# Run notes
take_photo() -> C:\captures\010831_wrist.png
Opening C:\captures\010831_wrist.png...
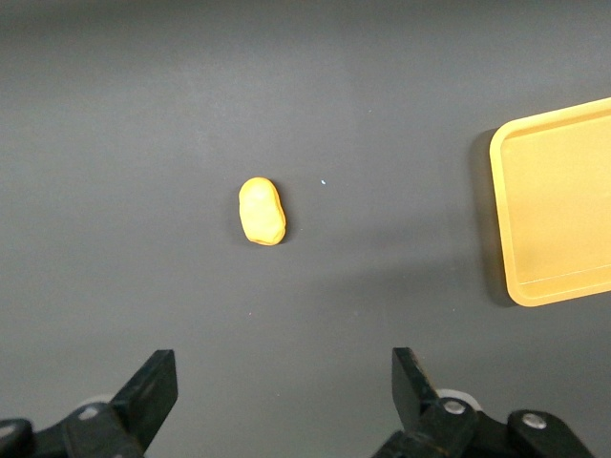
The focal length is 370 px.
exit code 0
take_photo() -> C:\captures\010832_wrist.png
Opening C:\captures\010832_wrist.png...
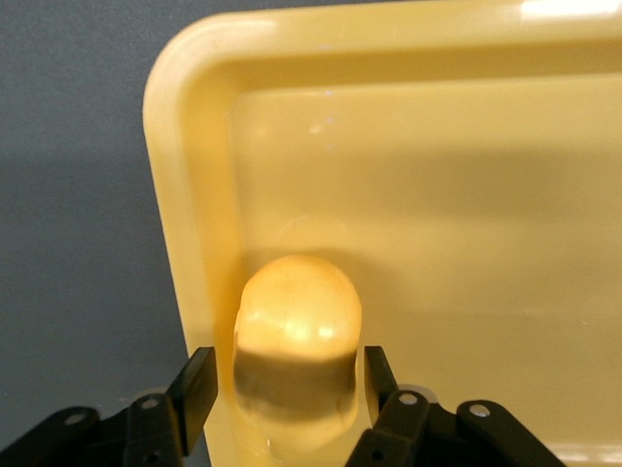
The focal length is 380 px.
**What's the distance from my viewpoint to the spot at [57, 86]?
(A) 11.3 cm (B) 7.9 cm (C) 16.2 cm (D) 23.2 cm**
(C) 16.2 cm

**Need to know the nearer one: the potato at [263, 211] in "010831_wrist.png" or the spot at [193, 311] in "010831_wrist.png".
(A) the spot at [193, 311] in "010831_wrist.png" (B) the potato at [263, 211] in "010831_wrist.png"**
(B) the potato at [263, 211] in "010831_wrist.png"

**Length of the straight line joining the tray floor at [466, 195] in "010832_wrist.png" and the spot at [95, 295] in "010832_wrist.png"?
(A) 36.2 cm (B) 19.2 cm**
(B) 19.2 cm

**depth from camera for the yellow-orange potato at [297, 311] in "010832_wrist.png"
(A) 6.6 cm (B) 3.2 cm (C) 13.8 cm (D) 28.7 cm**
(C) 13.8 cm

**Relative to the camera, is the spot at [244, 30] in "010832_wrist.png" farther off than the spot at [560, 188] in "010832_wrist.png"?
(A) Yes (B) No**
(B) No

